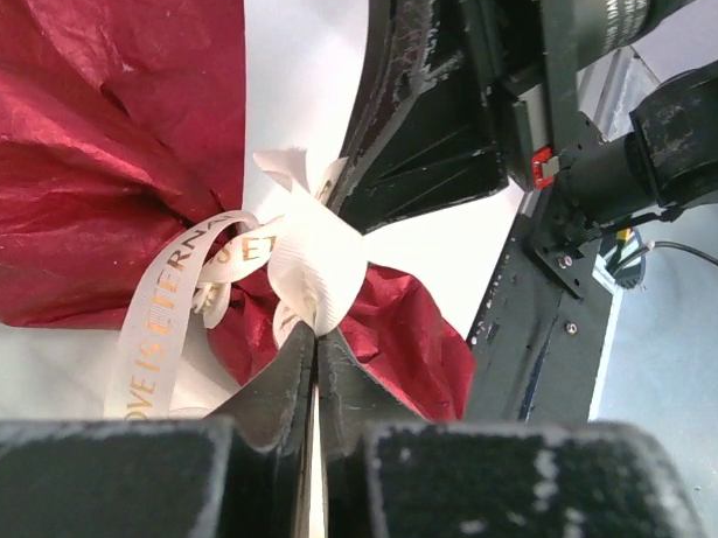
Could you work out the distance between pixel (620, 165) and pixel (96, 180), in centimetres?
approximately 38.8 cm
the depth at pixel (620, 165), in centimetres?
approximately 41.2 cm
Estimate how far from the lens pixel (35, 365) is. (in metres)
approximately 0.204 m
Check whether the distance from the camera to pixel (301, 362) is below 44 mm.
no
